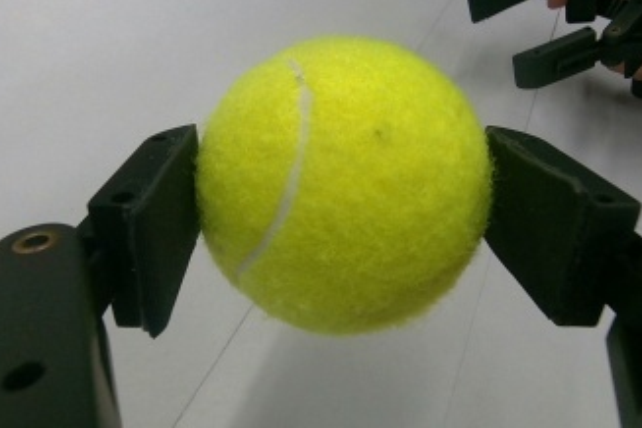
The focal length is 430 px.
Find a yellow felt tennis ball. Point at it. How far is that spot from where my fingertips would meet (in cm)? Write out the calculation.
Where the fingertips would meet: pixel (330, 174), depth: about 10.8 cm
Yellow felt tennis ball: pixel (344, 165), depth: about 6.3 cm
Ahead = object depth - fingertip depth = 6.3 - 10.8 = -4.5 cm
Right of the fingertips: about 0.0 cm
Down from the fingertips: about 0.1 cm
Distance = sqrt(ahead^2 + right^2 + down^2) = sqrt((-4.5)^2 + 0.0^2 + 0.1^2) = 4.5 cm
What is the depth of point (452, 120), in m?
0.072
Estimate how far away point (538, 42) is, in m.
0.369
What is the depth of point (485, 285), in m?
0.213
